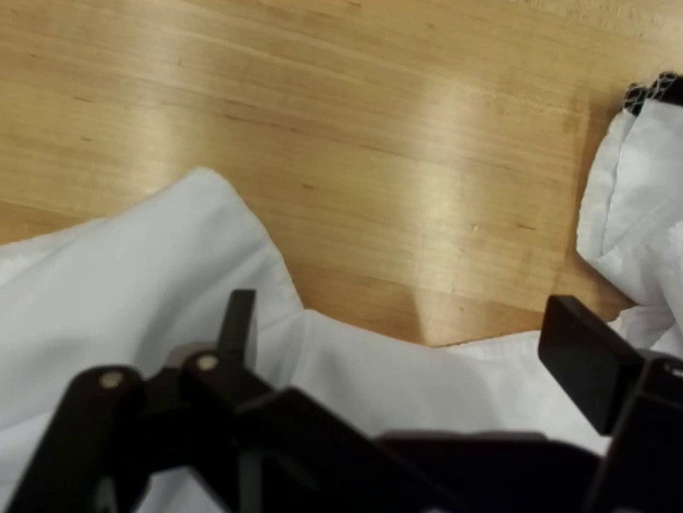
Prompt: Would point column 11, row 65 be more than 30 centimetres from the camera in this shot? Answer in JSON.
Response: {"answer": false}

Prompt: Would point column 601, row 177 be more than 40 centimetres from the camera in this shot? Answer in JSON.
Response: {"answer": false}

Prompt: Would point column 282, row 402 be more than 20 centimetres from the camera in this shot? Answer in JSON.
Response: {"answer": false}

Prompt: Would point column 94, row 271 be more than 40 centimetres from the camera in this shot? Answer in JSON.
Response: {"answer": false}

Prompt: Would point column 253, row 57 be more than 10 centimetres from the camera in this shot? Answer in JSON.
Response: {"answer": true}

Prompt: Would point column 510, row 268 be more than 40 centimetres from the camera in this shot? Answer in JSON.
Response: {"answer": false}

